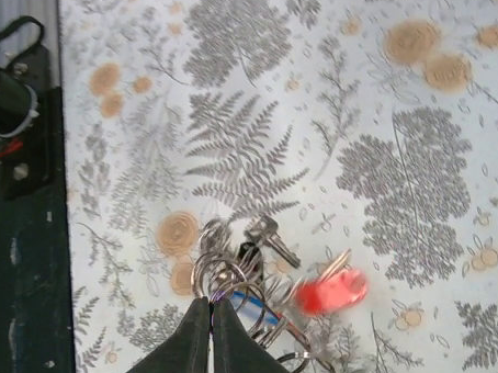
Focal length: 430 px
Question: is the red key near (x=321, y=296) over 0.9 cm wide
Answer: yes

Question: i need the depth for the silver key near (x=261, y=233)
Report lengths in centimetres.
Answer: roughly 33.4 cm

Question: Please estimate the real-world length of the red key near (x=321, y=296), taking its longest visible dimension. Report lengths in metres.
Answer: roughly 0.049 m

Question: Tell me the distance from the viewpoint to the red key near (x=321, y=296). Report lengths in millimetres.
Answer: roughly 299 mm

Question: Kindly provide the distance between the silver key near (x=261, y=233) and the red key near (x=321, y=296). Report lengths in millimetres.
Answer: roughly 69 mm

